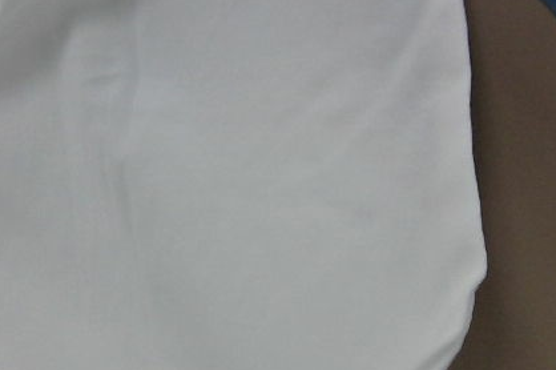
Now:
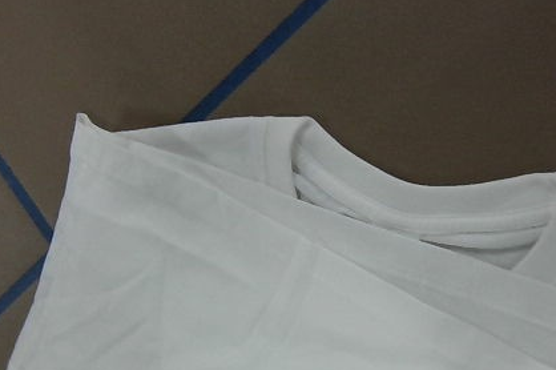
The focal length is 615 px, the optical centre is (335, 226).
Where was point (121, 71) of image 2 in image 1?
out of view
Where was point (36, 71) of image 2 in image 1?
out of view
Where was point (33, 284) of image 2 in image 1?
out of view
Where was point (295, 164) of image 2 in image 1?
out of view
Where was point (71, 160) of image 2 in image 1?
out of view
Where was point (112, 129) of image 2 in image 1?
out of view
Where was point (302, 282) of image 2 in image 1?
out of view
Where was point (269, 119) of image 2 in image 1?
out of view
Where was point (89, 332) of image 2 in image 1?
out of view
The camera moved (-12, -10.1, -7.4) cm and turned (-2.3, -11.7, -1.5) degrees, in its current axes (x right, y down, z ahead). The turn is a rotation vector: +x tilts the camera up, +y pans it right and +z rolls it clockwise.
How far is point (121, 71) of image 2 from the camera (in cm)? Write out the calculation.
In image 1: out of view, so can't triangulate
Estimated depth ≈ 40.1 cm
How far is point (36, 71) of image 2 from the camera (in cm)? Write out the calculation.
In image 1: out of view, so can't triangulate
Estimated depth ≈ 42.5 cm
